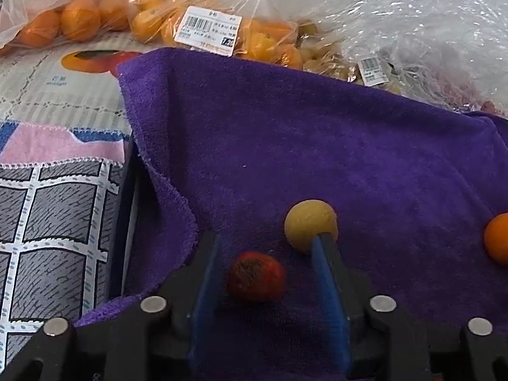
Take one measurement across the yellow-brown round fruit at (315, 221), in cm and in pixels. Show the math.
Actual span ≈ 2.6 cm
Endpoints: (285, 236), (334, 213)
Span in the image = √((334 − 285)² + (236 − 213)²) = 54 px
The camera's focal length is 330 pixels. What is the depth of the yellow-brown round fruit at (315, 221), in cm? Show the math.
Depth = focal length × actual span / span in the image = 330 × 2.6 / 54 = 15.9 cm
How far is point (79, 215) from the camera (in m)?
0.137
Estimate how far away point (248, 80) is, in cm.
22.4
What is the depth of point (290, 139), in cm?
22.7
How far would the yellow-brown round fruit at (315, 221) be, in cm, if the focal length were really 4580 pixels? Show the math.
Depth = focal length × actual span / span in the image = 4580 × 2.6 / 54 = 220.5 cm
